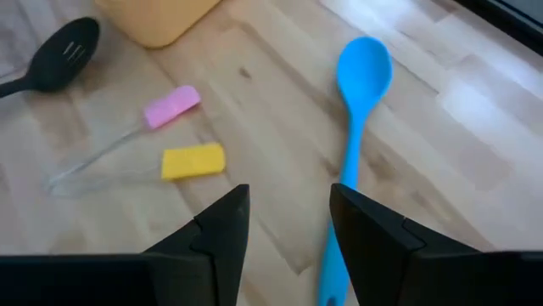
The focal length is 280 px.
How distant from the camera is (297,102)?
0.292 metres

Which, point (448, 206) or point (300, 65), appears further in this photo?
point (300, 65)

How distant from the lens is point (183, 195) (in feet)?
0.841

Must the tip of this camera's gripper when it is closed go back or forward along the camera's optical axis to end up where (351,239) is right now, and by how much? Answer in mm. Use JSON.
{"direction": "back", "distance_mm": 21}

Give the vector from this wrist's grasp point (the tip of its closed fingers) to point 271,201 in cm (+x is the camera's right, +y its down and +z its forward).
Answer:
(-1.1, 2.6, 14.2)

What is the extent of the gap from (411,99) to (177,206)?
259 millimetres

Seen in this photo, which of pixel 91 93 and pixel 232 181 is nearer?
pixel 232 181

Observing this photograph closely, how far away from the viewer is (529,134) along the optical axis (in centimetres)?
27.4

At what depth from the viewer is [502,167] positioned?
10.29 inches

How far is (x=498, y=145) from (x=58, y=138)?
44.5cm

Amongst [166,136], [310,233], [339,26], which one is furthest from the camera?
[339,26]

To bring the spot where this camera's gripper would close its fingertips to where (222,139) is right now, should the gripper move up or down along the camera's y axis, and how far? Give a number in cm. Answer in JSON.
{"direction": "up", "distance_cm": 3.1}

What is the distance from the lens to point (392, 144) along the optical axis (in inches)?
10.69

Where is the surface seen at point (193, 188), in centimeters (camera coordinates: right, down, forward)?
(-7.2, 3.3, 25.8)

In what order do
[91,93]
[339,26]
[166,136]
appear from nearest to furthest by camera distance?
[166,136], [91,93], [339,26]

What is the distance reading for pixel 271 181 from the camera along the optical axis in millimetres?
259

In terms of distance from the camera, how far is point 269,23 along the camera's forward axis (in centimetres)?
33.8

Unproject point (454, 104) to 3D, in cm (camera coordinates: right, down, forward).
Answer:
(19.2, -5.0, 28.8)

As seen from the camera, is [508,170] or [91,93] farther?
[91,93]

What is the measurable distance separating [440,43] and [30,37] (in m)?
0.501

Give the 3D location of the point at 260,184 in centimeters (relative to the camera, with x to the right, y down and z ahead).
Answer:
(-1.0, 3.0, 25.8)

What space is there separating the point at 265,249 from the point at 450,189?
0.585ft

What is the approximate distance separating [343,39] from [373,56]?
0.051 metres

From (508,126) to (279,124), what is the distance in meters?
0.233

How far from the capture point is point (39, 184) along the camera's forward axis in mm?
264

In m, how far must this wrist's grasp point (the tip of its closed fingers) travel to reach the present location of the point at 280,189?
0.147

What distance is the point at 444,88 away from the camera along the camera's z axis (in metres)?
0.296
